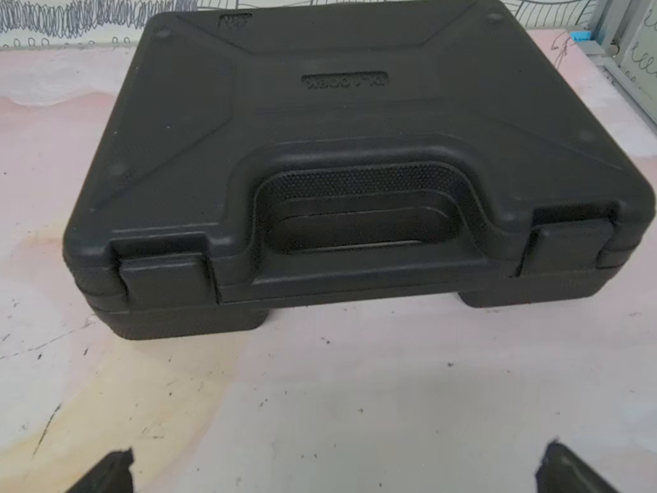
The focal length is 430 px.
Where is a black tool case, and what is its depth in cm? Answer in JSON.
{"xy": [359, 150], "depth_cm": 18.5}
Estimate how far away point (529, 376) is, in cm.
18.7
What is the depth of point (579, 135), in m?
0.19
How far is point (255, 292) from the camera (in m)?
0.17
